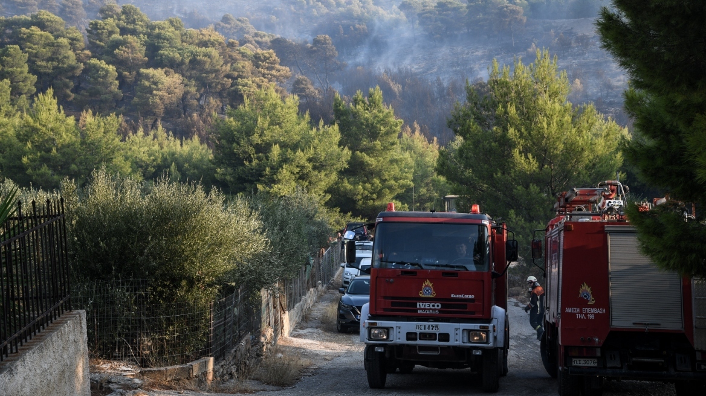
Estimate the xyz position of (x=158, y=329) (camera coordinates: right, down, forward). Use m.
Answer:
(-3.02, 2.05, 11.03)

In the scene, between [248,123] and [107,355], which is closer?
[107,355]

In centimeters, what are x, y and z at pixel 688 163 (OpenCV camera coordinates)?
(355, -37, 750)

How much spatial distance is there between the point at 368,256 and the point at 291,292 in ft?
23.8

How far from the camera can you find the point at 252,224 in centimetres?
1441

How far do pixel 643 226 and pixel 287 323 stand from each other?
41.9 ft

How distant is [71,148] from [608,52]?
34556mm

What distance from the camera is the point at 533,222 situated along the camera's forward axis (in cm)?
2919

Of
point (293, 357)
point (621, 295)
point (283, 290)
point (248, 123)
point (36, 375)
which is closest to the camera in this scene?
point (36, 375)

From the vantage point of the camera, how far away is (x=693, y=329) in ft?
30.2

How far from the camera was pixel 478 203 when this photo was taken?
31.4 metres

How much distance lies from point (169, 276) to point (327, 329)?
395 inches

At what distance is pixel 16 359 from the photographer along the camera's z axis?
232 inches

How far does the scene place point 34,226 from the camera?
6.79 metres

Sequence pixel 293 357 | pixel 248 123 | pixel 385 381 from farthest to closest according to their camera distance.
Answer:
pixel 248 123 > pixel 293 357 > pixel 385 381

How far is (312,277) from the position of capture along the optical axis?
27234mm

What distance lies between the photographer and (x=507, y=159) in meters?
30.1

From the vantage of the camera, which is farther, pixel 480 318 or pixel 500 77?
pixel 500 77

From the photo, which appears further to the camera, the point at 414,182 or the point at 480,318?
the point at 414,182

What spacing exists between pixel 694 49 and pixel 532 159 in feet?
74.9

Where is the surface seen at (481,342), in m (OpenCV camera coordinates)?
(1.93, 2.18, 10.67)

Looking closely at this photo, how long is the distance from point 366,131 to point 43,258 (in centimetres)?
4540

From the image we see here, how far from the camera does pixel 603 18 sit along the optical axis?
7676mm
